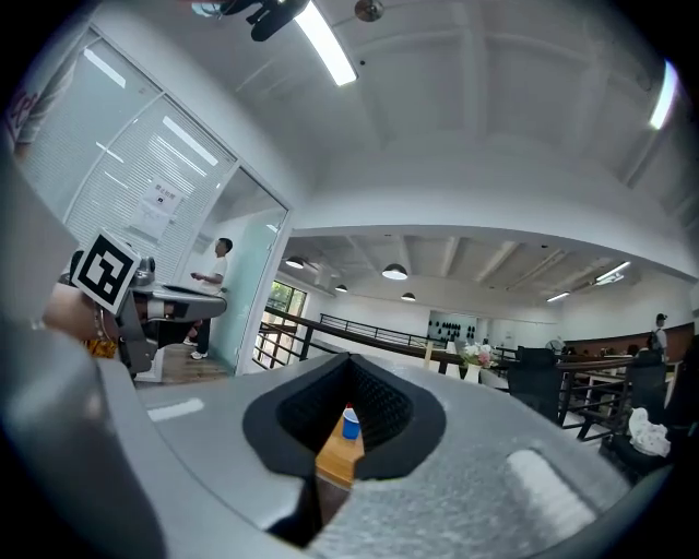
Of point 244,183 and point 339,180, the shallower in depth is point 244,183.
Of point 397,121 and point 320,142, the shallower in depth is point 397,121.
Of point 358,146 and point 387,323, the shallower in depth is point 358,146.
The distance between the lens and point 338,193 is 2.16 metres.
